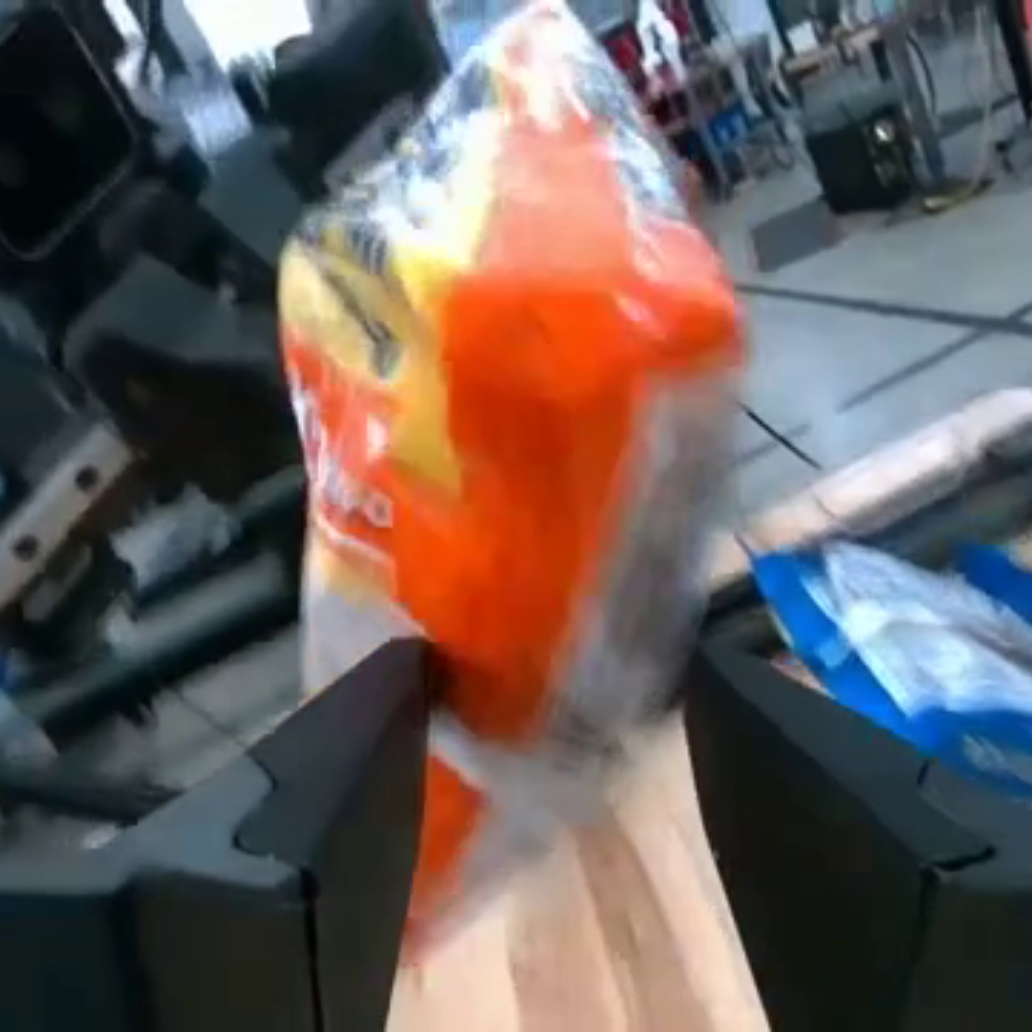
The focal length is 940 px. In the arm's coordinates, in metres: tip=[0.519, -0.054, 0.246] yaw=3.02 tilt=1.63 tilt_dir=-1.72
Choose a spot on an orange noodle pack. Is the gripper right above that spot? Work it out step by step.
Orange noodle pack: at (511, 311)
Spot straight below the gripper: (558, 687)
Gap right in the picture ≈ 0.014 m, after correcting for the viewing angle (in raw pixels, the point is left of the landing spot)
Gap up in the picture ≈ -0.008 m, after correcting for the viewing angle (in raw pixels, the point is above the landing spot)
Picture right, in the arm's axes = (cos(yaw), sin(yaw)) = (cos(3.02), sin(3.02)) = (-0.993, 0.121)
Picture up, in the arm's axes = (-sin(yaw), cos(yaw)) = (-0.121, -0.993)
Move = gap right · picture right + gap up · picture up = 0.014 · (-0.993, 0.121) + (-0.008) · (-0.121, -0.993) = (-0.013, 0.010) m
Target = tip + move = (0.519, -0.054) + (-0.013, 0.010) = (0.506, -0.044) m
Distance to move = √((-0.013)² + 0.010²) = 0.016 m
Lined up (within 0.02 m)? 0.016 < 0.02, so yes
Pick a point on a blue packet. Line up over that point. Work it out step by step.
Blue packet: at (913, 646)
Spot straight below the gripper: (558, 687)
Gap right in the picture ≈ 0.077 m
Gap up in the picture ≈ 0.144 m
Picture right, in the arm's axes = (cos(yaw), sin(yaw)) = (cos(3.02), sin(3.02)) = (-0.993, 0.121)
Picture up, in the arm's axes = (-sin(yaw), cos(yaw)) = (-0.121, -0.993)
Move = gap right · picture right + gap up · picture up = 0.077 · (-0.993, 0.121) + 0.144 · (-0.121, -0.993) = (-0.094, -0.134) m
Target = tip + move = (0.519, -0.054) + (-0.094, -0.134) = (0.425, -0.188) m
Distance to move = √((-0.094)² + (-0.134)²) = 0.164 m
Lined up before the move (within 0.02 m)? 0.164 ≥ 0.02, so no
